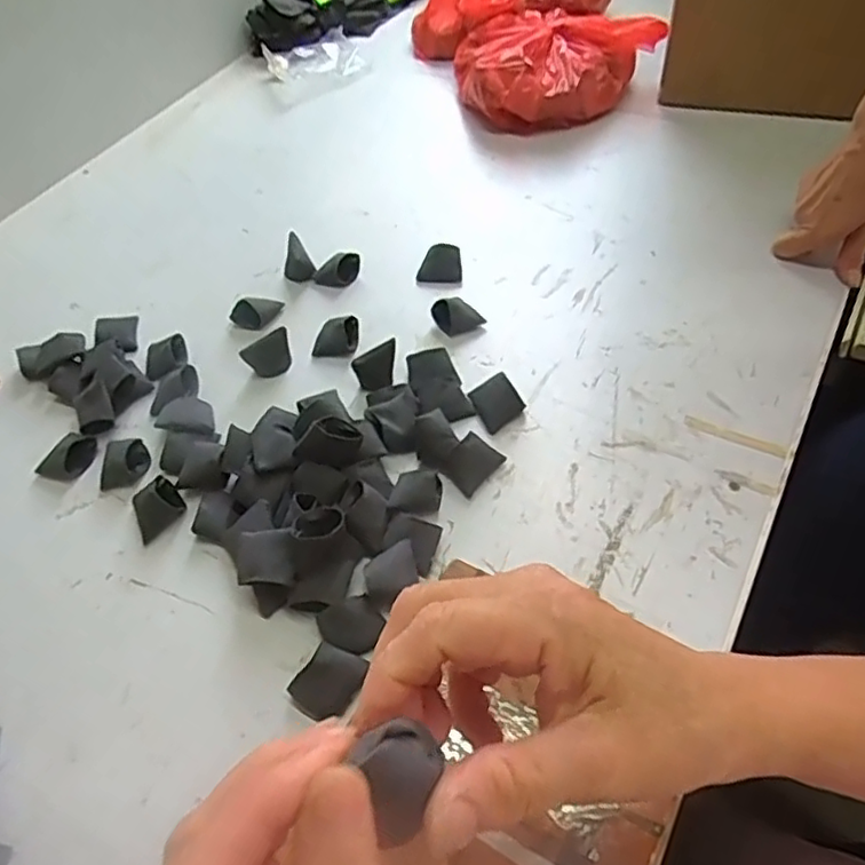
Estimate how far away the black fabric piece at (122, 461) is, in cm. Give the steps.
Edges: (125, 439), (125, 487)
Physical size ≈ 3.9 cm
Apparent size = 487 - 439 = 48 px
Focal length ≈ 690 px
Depth = focal length × physical size / apparent size = 690 × 3.9 / 48 = 56.1 cm
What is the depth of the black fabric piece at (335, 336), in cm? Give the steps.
Edges: (315, 340), (359, 339)
Physical size ≈ 3.9 cm
Apparent size = √((359 - 315)² + (340 - 339)²) = 44 px
Depth = focal length × physical size / apparent size = 690 × 3.9 / 44 = 61.2 cm
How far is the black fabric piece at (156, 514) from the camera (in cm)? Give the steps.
Edges: (140, 536), (184, 500)
Physical size ≈ 4.3 cm
Apparent size = √((184 - 140)² + (536 - 500)²) = 57 px
Depth = focal length × physical size / apparent size = 690 × 4.3 / 57 = 52.1 cm
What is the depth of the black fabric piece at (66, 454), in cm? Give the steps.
Edges: (89, 435), (50, 479)
Physical size ≈ 4.7 cm
Apparent size = √((89 - 50)² + (479 - 435)²) = 59 px
Depth = focal length × physical size / apparent size = 690 × 4.7 / 59 = 55.0 cm
